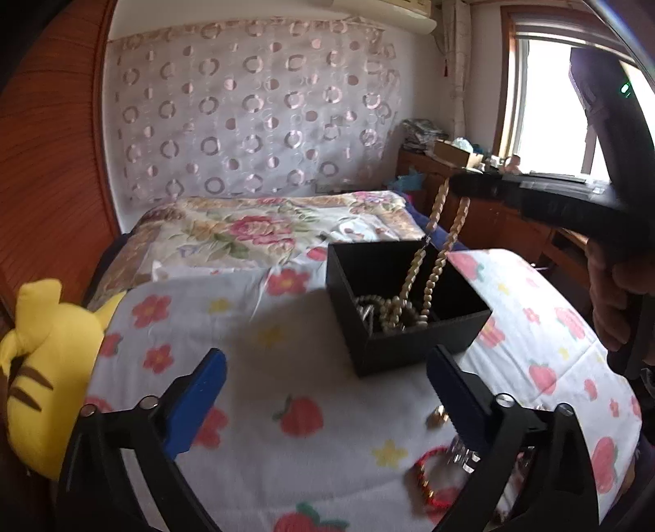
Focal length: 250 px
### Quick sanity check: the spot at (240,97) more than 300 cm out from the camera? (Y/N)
N

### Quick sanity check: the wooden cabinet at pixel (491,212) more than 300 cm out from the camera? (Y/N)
N

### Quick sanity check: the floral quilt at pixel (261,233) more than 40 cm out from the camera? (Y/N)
Y

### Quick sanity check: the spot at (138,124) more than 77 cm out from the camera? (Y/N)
Y

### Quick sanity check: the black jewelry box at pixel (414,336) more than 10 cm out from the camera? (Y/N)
Y

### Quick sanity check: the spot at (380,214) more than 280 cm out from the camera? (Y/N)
N

